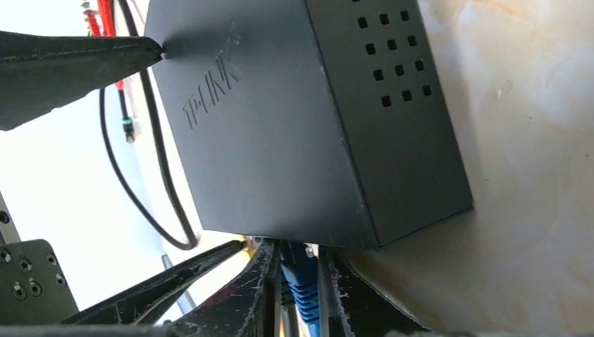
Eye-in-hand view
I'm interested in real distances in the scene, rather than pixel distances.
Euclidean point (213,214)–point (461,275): 0.12 metres.
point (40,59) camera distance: 0.15 metres.
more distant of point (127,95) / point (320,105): Point (127,95).
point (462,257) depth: 0.09 metres.
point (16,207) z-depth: 0.67 metres.
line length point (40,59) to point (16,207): 0.63 metres.
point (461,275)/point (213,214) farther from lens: Point (213,214).
